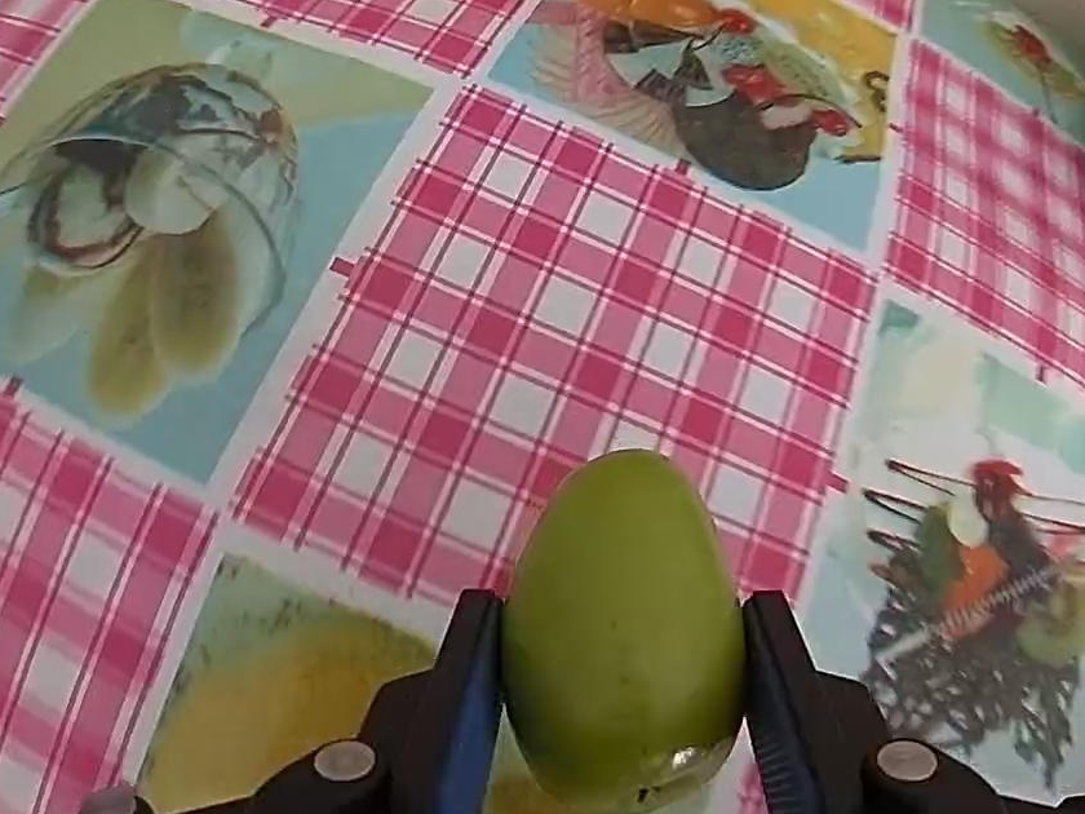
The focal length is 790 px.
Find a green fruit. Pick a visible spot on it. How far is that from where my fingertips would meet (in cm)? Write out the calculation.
Where the fingertips would meet: pixel (614, 618), depth: about 13.1 cm
Green fruit: pixel (621, 616), depth: about 10.6 cm
Forward = object depth - fingertip depth = 10.6 - 13.1 = -2.5 cm
Right of the fingertips: about 0.1 cm
Down from the fingertips: about -0.7 cm
Distance = sqrt(forward^2 + right^2 + down^2) = sqrt((-2.5)^2 + 0.1^2 + (-0.7)^2) = 2.6 cm
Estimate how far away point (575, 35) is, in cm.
21.4
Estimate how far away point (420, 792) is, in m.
0.075
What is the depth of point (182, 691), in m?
0.136
